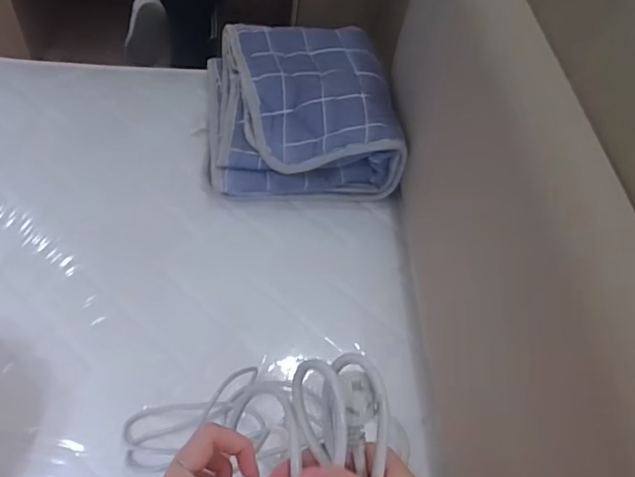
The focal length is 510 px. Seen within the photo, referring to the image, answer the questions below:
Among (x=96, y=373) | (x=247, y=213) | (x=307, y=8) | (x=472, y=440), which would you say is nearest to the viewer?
(x=472, y=440)

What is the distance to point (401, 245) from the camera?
3.463 feet

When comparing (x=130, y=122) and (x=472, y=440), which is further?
(x=130, y=122)

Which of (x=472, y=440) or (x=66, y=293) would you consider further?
(x=66, y=293)

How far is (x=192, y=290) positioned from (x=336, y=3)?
1.37 m

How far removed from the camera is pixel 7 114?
1191 mm

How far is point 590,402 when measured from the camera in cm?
51.6

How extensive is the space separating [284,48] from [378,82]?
23.2cm

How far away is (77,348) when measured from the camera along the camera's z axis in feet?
2.73

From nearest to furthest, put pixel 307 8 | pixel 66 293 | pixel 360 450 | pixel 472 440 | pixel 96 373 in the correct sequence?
1. pixel 360 450
2. pixel 472 440
3. pixel 96 373
4. pixel 66 293
5. pixel 307 8

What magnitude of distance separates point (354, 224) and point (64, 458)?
0.67 metres

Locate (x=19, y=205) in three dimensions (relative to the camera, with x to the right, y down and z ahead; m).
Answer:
(-0.608, -0.067, 0.999)

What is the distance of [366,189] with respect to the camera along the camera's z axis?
111.7 cm

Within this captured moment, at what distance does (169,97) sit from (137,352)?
68.5cm

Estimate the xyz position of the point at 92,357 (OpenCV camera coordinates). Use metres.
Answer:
(-0.377, 0.199, 0.829)

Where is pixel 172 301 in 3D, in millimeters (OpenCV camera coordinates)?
(-269, 117, 928)

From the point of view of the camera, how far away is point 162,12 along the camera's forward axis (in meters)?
1.50

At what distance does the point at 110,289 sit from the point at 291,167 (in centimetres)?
41.6

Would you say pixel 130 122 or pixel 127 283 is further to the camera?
pixel 130 122

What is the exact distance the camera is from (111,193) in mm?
1050

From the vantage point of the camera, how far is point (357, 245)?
1047mm

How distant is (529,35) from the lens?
68.7cm

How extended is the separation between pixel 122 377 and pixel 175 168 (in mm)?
464
